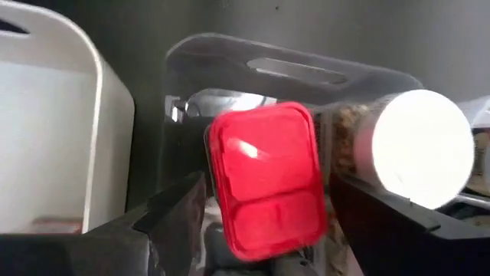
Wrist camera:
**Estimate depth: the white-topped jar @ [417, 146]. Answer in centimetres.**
9.4 centimetres

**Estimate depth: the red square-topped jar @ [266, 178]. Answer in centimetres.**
10.3 centimetres

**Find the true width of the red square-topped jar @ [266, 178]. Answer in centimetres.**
4.4 centimetres

